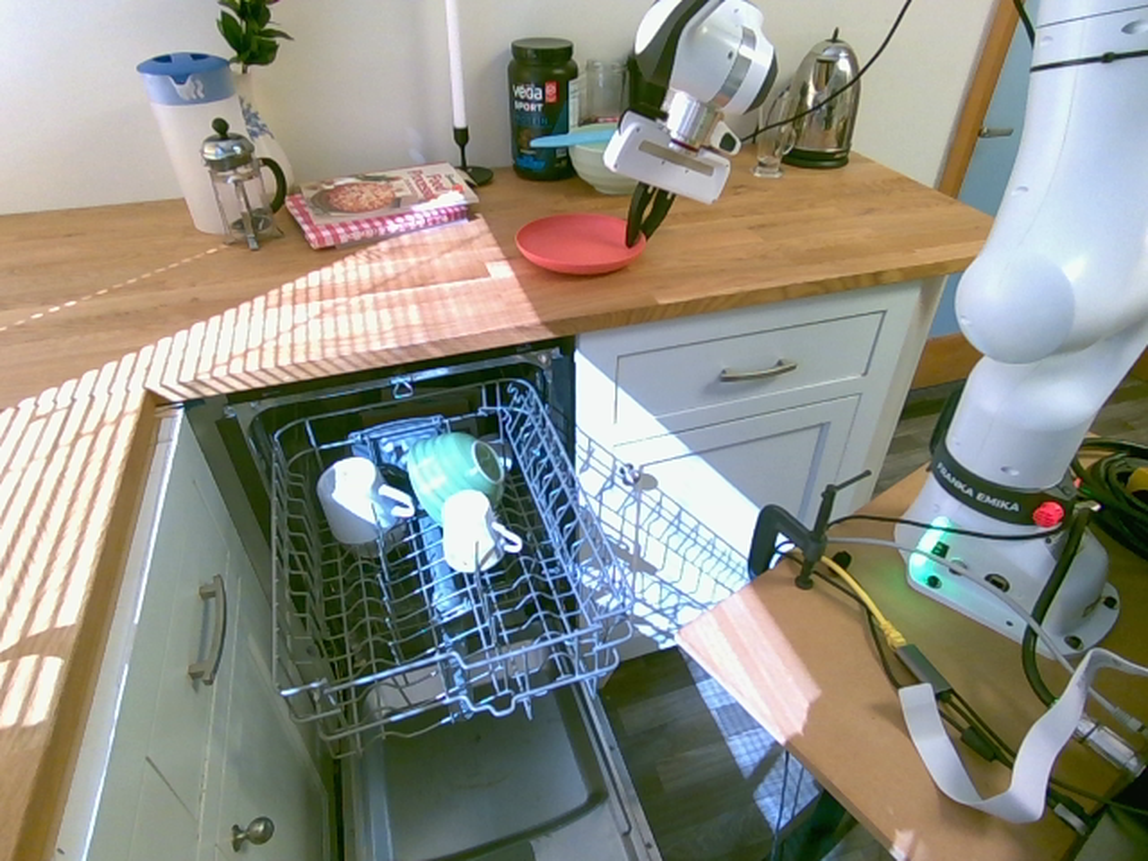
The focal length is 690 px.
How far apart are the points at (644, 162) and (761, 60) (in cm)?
20.3
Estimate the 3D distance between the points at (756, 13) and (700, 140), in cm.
16.2
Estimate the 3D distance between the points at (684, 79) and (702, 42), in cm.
4.5
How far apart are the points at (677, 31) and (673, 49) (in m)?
0.021
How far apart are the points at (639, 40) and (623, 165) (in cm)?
16.8
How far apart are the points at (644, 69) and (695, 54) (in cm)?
6.2
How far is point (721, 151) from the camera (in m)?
1.004
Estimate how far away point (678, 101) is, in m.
0.947
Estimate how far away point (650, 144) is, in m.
0.972
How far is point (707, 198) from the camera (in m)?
1.057
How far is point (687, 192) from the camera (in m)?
1.039
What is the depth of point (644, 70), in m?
0.851
